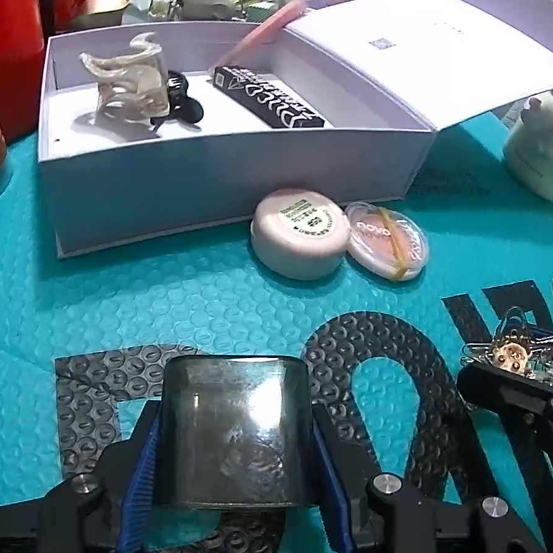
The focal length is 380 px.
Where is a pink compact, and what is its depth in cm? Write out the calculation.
Location: (298, 232)
Edges: (251, 224), (348, 245)
Size in the image = sqrt((348 - 251)**2 + (245 - 224)**2) = 99 px
Actual size ~ 4.8 cm
Distance from the camera = focal length * actual size / size in the image = 380 * 4.8 / 99 = 18.4 cm
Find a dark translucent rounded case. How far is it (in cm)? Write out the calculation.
Location: (233, 438)
Edges: (160, 431), (311, 434)
Size in the image = sqrt((311 - 160)**2 + (434 - 431)**2) = 151 px
Actual size ~ 4.2 cm
Distance from the camera = focal length * actual size / size in the image = 380 * 4.2 / 151 = 10.6 cm
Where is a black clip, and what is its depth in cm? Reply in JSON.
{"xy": [184, 102], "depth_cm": 23.9}
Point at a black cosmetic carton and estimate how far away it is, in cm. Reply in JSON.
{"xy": [269, 100], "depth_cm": 25.3}
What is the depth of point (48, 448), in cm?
12.4
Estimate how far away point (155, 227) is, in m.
0.18
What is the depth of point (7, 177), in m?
0.20
